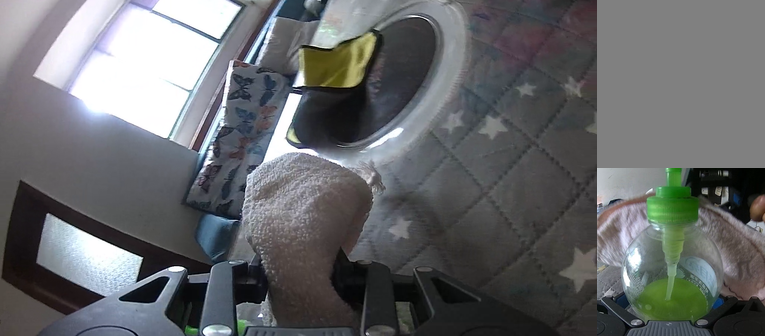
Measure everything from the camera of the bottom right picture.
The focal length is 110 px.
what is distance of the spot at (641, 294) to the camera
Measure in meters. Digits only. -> 0.080
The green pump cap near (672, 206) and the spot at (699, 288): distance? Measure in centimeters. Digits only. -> 6.2
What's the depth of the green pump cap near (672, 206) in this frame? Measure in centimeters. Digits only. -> 6.7
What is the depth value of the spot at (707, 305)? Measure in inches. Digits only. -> 3.4
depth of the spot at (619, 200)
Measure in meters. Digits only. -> 1.948
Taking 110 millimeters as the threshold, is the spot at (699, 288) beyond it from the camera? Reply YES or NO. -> NO.
